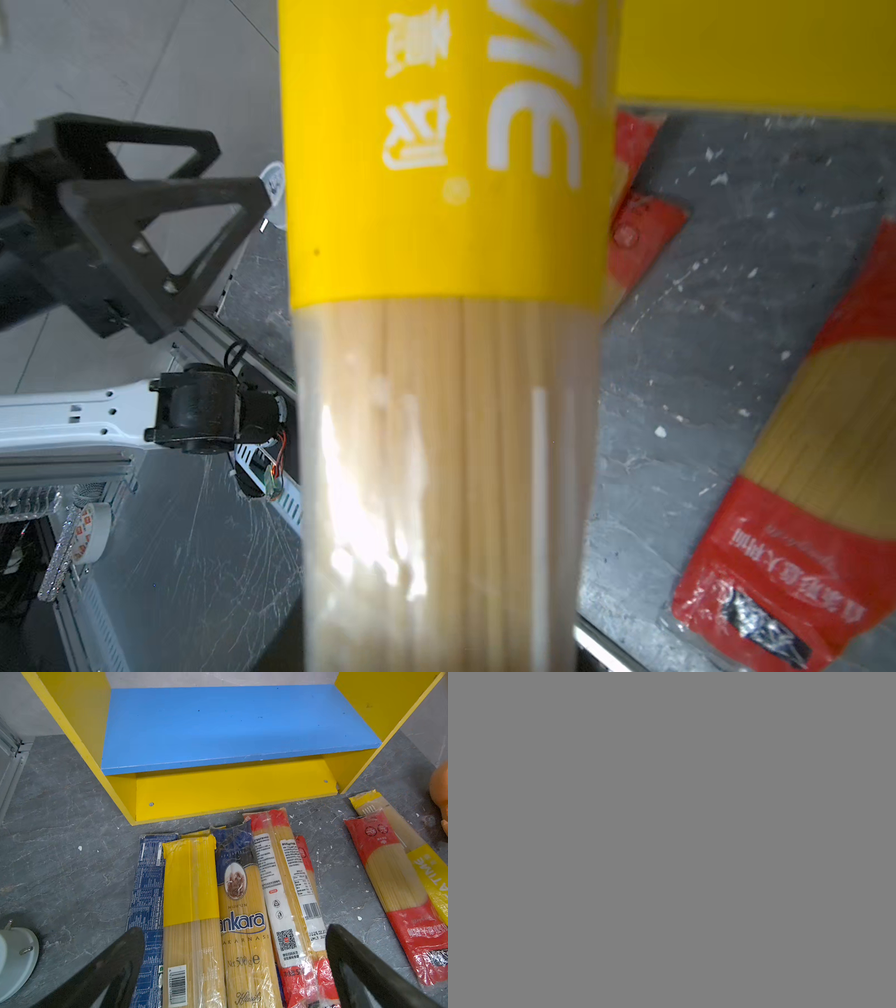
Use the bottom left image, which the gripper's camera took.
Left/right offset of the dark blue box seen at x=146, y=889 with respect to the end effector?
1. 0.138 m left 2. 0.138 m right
1. 0.138 m left
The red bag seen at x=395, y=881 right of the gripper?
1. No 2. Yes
2. Yes
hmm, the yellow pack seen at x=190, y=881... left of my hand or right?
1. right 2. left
2. left
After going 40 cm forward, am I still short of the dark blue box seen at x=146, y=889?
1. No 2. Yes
1. No
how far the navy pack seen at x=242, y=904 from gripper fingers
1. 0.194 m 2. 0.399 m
1. 0.194 m
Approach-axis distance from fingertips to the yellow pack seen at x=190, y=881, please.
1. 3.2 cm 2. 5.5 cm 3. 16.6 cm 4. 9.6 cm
3. 16.6 cm
